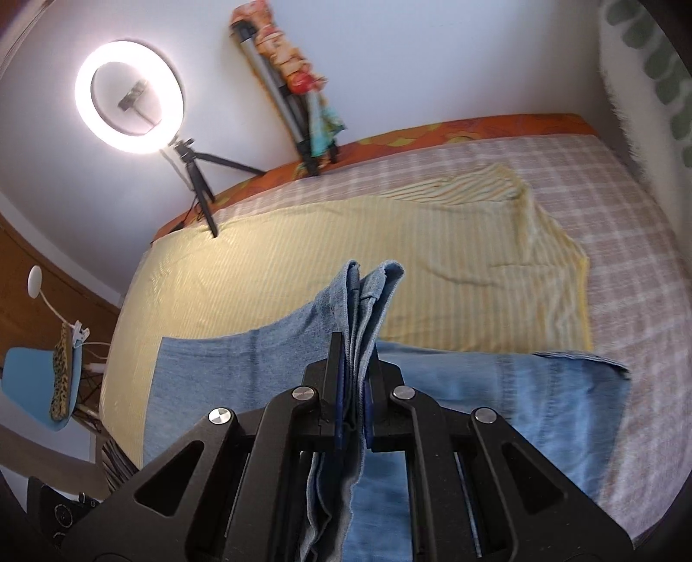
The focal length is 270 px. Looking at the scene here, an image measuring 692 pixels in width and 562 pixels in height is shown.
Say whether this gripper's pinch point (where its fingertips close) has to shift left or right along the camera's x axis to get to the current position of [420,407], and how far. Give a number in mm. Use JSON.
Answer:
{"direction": "right", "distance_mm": 21}

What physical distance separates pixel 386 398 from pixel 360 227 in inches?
10.80

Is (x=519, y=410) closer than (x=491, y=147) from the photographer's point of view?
Yes

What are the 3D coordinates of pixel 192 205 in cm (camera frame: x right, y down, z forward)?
(-43.4, -19.0, 63.8)

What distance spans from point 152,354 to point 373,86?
2.038ft

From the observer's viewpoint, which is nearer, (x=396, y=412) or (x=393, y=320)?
(x=396, y=412)

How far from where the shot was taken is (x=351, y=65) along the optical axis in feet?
1.10

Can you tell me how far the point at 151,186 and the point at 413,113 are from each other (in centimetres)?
68.6

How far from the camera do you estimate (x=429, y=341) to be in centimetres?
22.4

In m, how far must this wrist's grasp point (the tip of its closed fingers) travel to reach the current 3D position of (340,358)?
0.04

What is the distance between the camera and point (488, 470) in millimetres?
44

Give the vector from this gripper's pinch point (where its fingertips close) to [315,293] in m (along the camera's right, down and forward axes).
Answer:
(-0.038, -0.014, 0.176)

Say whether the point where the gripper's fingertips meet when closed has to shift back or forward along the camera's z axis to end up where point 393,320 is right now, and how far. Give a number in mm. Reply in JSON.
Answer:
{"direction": "forward", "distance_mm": 121}

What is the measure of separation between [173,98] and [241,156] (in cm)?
22.8

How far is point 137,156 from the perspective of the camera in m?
0.47

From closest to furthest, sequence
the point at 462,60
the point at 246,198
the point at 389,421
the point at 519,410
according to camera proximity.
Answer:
1. the point at 389,421
2. the point at 519,410
3. the point at 462,60
4. the point at 246,198

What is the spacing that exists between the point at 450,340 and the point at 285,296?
20.1 cm

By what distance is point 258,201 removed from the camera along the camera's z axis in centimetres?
46.7

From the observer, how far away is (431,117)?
1.324 ft

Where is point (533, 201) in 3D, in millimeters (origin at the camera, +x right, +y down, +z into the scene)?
(218, -85, 248)

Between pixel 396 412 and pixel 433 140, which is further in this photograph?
pixel 433 140

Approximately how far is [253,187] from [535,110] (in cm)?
60.0

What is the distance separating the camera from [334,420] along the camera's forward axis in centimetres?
6.9

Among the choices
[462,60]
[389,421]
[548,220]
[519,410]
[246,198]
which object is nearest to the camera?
[389,421]

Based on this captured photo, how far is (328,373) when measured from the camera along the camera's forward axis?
8.5 cm

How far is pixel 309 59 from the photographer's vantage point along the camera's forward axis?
0.33 m

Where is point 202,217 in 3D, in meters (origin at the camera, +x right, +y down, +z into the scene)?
(-0.343, -0.134, 0.552)
